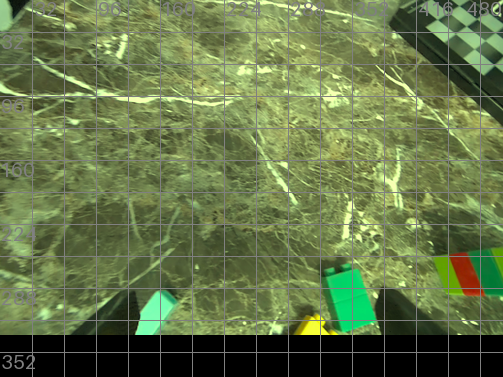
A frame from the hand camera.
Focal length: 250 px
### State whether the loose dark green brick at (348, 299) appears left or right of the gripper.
Right

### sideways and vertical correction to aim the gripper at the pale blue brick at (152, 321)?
6.8 cm left / 7.9 cm down

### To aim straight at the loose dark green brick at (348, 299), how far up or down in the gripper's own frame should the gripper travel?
10.0 cm down

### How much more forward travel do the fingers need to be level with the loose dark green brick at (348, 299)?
7.1 cm

